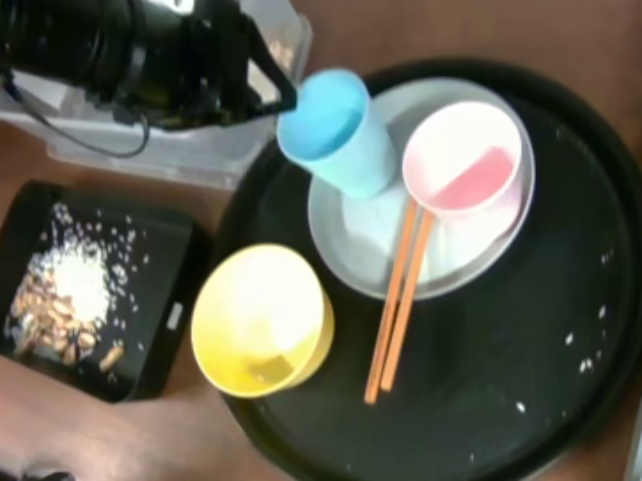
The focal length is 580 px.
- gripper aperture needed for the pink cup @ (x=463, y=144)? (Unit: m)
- 0.082 m
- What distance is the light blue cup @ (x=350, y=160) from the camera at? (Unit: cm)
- 42.0 cm
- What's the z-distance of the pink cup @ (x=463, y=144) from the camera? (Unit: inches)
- 15.9 in
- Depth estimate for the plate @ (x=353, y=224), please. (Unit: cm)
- 49.0 cm
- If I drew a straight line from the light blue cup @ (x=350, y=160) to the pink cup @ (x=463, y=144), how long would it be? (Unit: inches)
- 3.2 in
